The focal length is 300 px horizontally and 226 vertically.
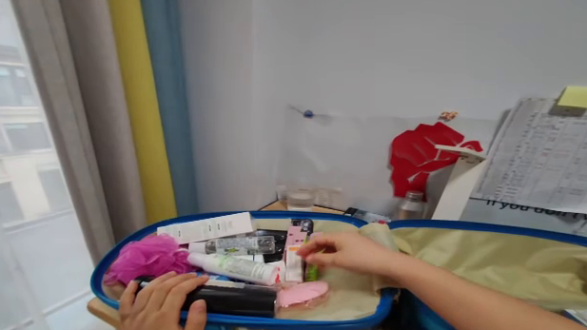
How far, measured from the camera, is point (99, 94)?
59.7 cm

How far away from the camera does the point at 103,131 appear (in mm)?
623

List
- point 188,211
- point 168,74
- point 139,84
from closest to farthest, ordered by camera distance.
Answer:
point 139,84, point 168,74, point 188,211

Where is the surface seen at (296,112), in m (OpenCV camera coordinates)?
(0.008, -0.197, 0.896)

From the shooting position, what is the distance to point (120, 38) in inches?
23.20

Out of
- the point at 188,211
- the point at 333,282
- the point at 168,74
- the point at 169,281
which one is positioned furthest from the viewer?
the point at 188,211

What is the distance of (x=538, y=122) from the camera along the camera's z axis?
0.636 metres

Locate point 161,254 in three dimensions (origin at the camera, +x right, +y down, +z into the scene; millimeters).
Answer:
(-194, 175, 421)

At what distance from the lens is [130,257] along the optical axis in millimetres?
411

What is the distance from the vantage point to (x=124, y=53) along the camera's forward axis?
0.602 metres

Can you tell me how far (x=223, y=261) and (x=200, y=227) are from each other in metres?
0.117

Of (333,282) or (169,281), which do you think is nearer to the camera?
(169,281)

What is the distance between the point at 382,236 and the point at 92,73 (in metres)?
0.650

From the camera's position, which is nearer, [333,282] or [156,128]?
[333,282]

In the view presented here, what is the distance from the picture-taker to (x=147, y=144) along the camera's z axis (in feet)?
2.263

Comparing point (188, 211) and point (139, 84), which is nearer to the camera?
point (139, 84)

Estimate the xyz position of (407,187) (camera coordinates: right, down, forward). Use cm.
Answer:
(29.7, 8.1, 78.8)

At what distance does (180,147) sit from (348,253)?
2.017 ft

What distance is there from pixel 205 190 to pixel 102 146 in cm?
33.6

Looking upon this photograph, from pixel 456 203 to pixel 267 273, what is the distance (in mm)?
517

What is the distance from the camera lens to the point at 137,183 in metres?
0.702

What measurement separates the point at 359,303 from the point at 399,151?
0.534 meters

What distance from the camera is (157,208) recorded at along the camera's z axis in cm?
75.8
